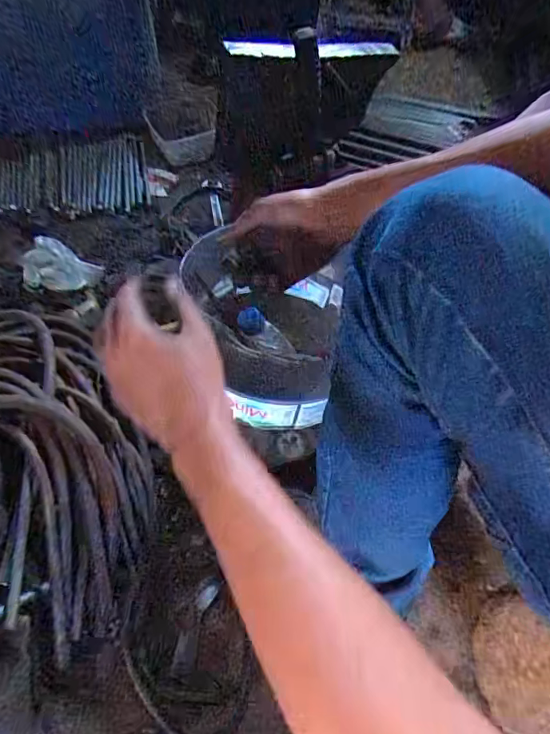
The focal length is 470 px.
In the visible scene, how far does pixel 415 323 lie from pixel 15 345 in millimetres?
557

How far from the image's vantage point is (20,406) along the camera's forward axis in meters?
0.526

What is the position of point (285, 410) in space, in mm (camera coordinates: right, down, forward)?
(12, 50, 534)

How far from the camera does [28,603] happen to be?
50.2 centimetres

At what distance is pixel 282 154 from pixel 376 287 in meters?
0.807

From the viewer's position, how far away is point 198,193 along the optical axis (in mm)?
1112

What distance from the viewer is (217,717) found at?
507 millimetres

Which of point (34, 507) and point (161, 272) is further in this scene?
point (161, 272)

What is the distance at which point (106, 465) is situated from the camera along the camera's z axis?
1.878 ft

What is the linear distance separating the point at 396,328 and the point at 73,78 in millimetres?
1135

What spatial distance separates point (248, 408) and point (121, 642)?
30.2 centimetres

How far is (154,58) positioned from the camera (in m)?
0.915

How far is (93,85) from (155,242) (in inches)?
16.54

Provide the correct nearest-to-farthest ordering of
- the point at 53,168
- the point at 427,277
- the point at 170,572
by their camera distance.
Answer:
the point at 427,277
the point at 170,572
the point at 53,168

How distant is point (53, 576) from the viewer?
1.721 ft

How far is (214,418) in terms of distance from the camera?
0.312m

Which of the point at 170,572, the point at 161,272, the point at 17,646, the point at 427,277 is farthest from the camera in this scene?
the point at 161,272

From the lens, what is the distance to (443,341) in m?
0.301

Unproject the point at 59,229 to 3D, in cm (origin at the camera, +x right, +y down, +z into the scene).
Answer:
(-47.2, -30.2, 101.9)

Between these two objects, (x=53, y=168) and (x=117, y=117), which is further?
(x=117, y=117)

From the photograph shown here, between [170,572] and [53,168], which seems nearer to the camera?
[170,572]

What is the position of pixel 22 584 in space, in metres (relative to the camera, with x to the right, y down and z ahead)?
(-0.274, 0.236, 0.505)

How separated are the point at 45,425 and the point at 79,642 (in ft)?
0.795
